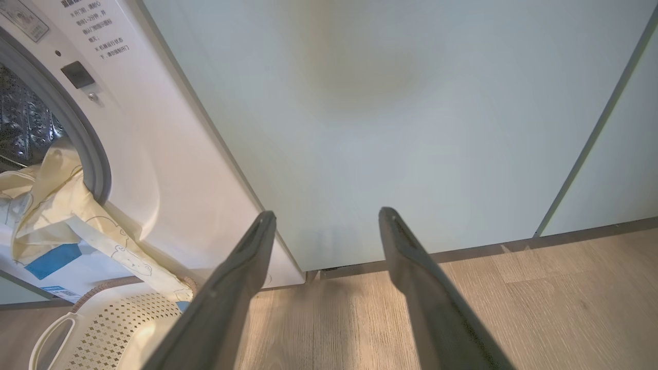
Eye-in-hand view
Prompt: Less than 69 centimetres from the camera: is that where the clothes near 56,206 is?
Response: yes

Prompt: Depth of the basket near 97,324 from the viewer, in centimeters? Digits only.
Response: 48.3

Prompt: Taking 10 centimetres as the threshold, is pixel 424,32 beyond it from the camera?
Response: yes

Prompt: Which sits in front relative to the camera, pixel 170,277 or pixel 600,181?
Response: pixel 600,181

Prompt: depth of pixel 590,272 relative to pixel 355,197, how much more
(in centimeters) Digits only.
Response: 10.9

Prompt: Pixel 245,169 is how far from the camera, in centimeters? Digits only.
Response: 29.5

